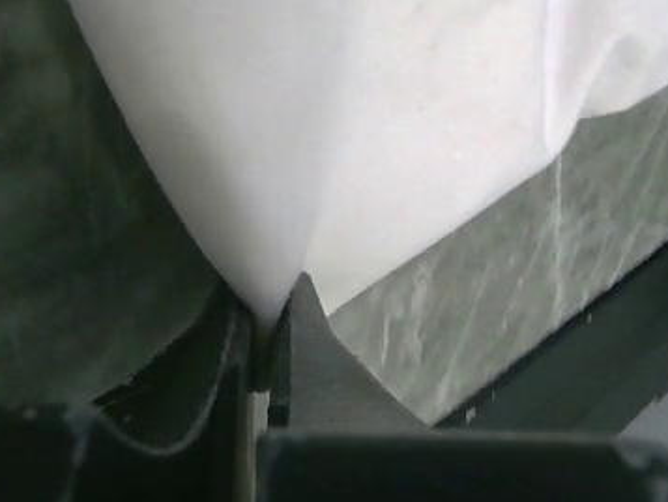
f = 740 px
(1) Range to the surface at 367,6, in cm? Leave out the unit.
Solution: 14.7
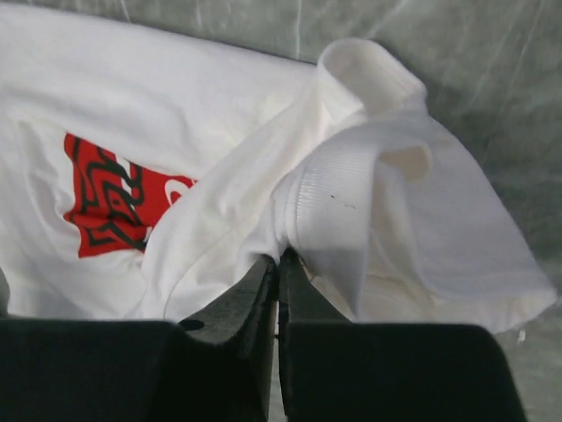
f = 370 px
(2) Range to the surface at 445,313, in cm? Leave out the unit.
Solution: 17.0
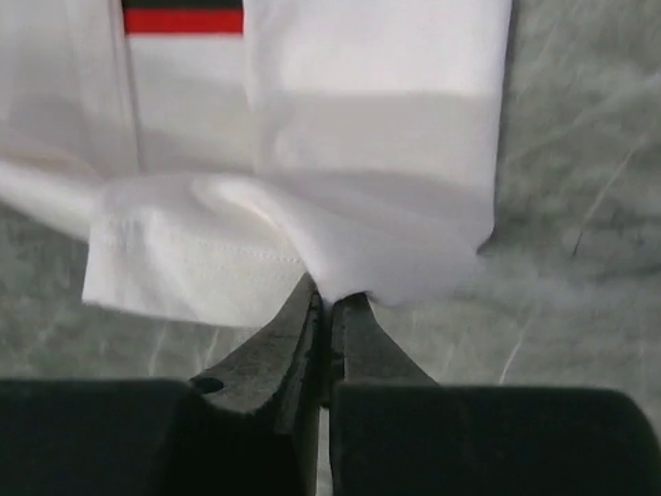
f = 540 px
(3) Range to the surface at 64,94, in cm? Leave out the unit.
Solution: 27.2
